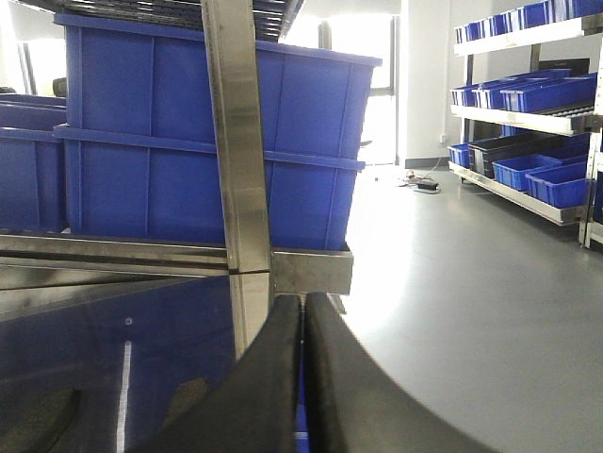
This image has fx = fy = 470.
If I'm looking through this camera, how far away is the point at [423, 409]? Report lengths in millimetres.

About 70 millimetres

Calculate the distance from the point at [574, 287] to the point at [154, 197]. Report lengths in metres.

About 2.568 metres

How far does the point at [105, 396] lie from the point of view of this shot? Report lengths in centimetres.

About 40.8 centimetres

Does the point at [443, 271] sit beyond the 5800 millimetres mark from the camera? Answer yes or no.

No

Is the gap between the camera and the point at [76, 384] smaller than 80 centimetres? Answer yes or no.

Yes

